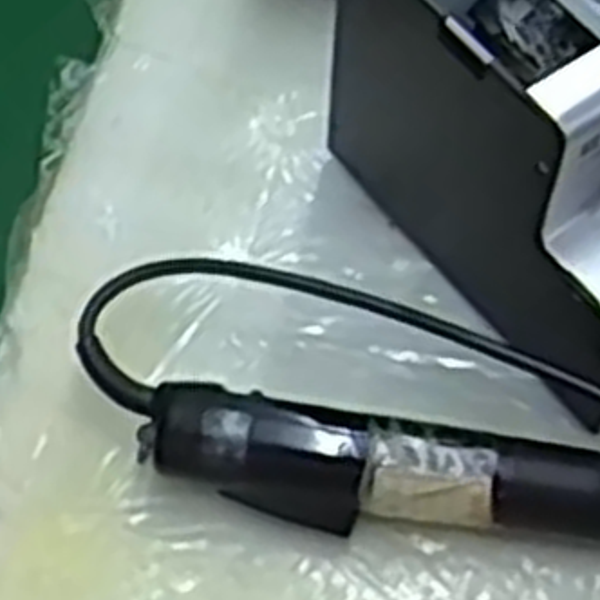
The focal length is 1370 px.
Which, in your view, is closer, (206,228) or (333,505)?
(333,505)

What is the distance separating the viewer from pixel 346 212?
61.8 cm

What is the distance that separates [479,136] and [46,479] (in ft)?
0.698

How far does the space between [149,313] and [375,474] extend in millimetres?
137

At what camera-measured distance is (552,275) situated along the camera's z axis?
0.510m

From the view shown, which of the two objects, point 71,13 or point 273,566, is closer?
point 273,566

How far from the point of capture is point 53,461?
0.548 metres

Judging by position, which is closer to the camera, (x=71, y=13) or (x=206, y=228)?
(x=206, y=228)

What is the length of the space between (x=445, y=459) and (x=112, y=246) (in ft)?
0.580

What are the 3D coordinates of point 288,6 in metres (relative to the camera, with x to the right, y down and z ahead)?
(-0.006, -0.148, 0.687)

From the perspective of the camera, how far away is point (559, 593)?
0.518m

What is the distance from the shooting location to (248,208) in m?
0.618

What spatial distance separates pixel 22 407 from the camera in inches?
21.92

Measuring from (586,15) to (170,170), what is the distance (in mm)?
206

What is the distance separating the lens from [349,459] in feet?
1.690

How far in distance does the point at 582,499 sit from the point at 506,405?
0.216ft

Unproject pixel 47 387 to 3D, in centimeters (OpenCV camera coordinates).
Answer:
(-10.0, 3.4, 56.1)

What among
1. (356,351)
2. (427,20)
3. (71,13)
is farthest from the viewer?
(71,13)

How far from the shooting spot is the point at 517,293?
52.9cm

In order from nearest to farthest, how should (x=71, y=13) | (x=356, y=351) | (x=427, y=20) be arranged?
(x=427, y=20), (x=356, y=351), (x=71, y=13)

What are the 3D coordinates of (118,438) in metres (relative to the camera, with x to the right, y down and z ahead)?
(-0.071, 0.054, 0.554)

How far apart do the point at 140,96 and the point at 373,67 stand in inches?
5.52

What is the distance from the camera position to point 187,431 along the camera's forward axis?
51.8 centimetres
